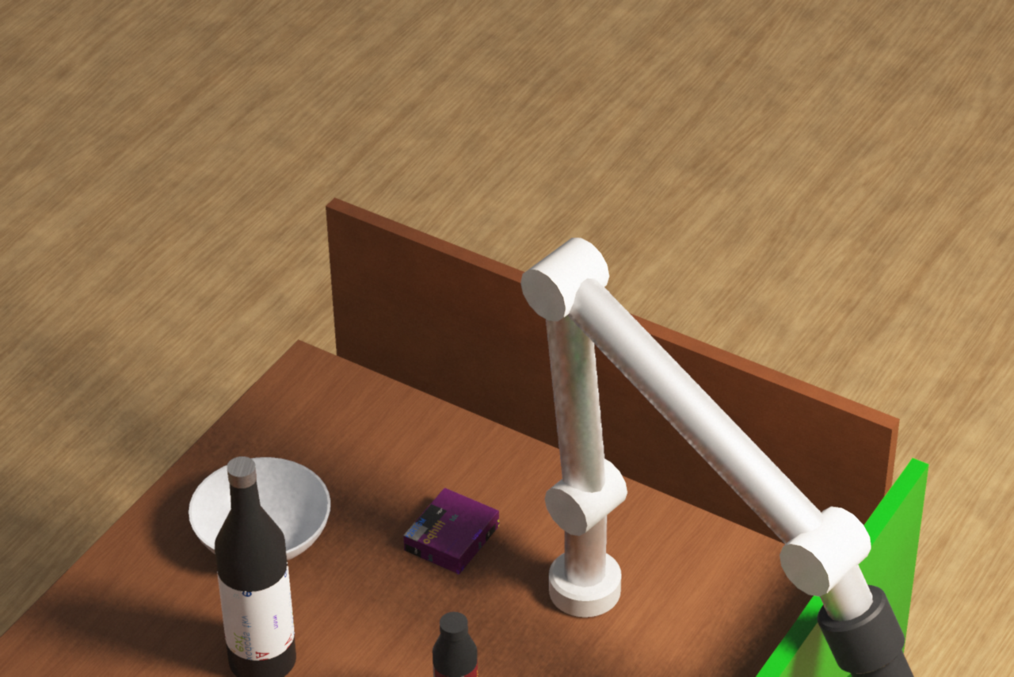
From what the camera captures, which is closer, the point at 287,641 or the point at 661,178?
the point at 287,641

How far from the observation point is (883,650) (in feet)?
8.70

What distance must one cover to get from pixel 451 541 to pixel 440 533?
0.02 metres

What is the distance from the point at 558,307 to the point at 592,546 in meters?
0.35

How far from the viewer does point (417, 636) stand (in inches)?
117.57

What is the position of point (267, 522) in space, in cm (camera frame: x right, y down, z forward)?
(-25.4, 19.5, 281.2)

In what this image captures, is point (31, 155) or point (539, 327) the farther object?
point (31, 155)

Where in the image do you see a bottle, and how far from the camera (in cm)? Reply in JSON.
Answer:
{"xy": [253, 582], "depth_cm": 282.6}

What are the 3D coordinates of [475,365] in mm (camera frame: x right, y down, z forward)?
(-40, 35, 3349)

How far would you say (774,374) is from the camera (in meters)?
3.08

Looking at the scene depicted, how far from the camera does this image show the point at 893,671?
267.3 centimetres

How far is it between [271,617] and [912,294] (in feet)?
5.86

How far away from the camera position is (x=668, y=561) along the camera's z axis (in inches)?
120.74

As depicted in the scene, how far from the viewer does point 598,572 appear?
2.98 m

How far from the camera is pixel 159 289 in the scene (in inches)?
172.68

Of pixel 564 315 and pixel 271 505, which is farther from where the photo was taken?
pixel 271 505

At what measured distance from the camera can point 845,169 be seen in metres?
4.60

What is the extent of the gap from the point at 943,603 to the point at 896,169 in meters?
1.01
